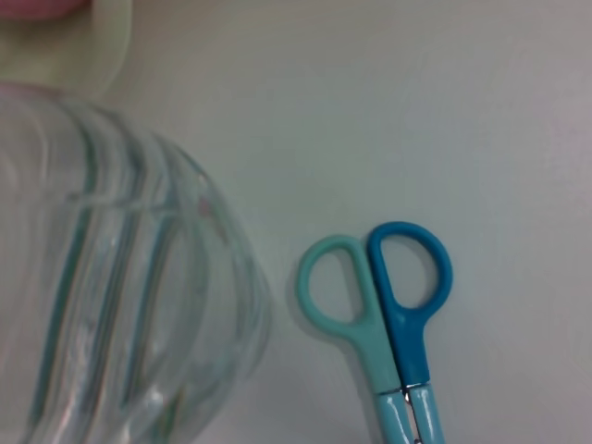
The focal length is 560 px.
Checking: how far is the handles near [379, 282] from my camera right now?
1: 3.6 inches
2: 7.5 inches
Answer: 2
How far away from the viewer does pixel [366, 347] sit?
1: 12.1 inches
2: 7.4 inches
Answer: 2
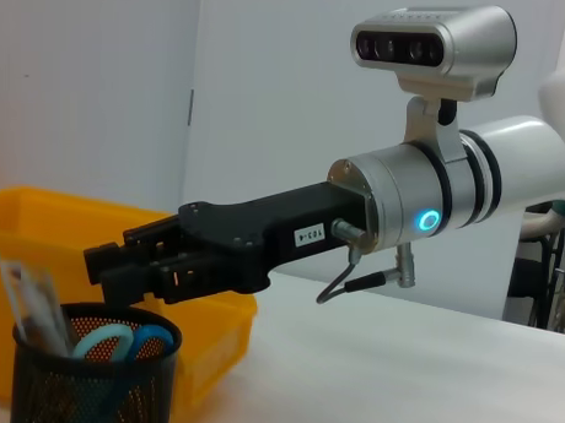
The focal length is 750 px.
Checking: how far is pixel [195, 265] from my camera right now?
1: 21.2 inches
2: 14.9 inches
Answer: 2
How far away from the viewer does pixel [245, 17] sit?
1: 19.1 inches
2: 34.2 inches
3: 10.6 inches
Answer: 2
